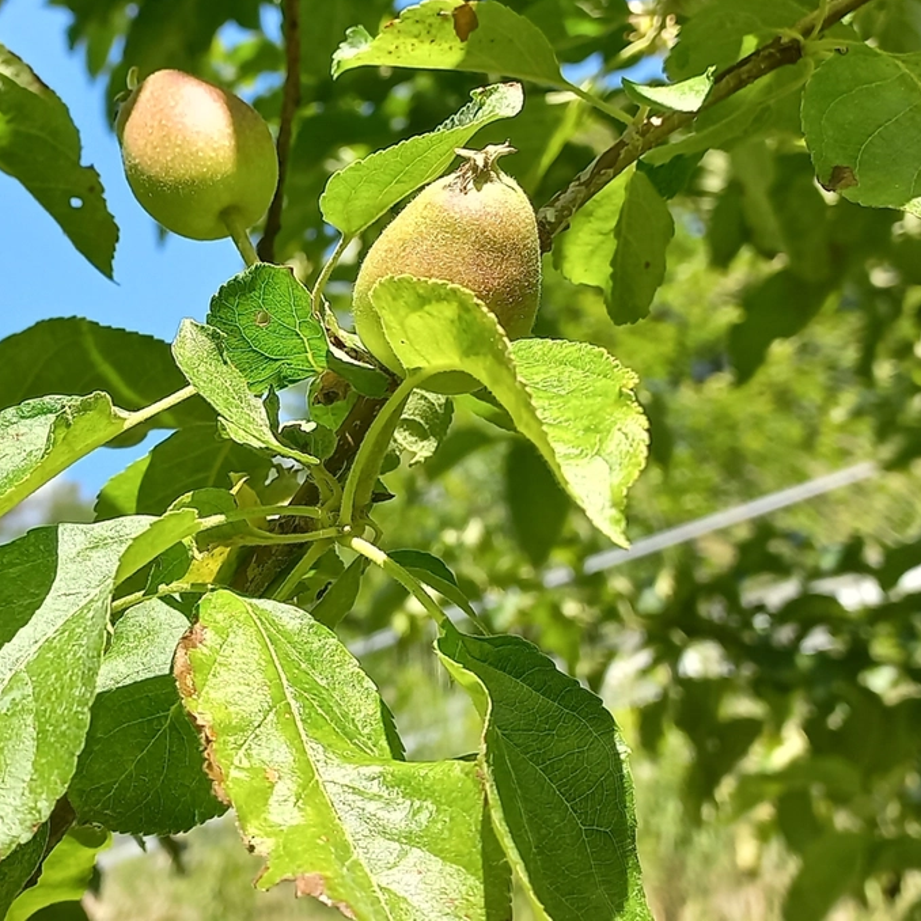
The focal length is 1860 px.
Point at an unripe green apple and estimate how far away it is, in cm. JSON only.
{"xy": [458, 250], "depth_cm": 31.0}
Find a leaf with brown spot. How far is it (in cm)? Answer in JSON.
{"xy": [333, 772], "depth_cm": 28.2}
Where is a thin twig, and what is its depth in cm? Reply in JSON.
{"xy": [292, 45], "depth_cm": 47.9}
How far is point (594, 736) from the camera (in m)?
0.298
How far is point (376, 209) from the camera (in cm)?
33.2
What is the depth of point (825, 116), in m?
0.338
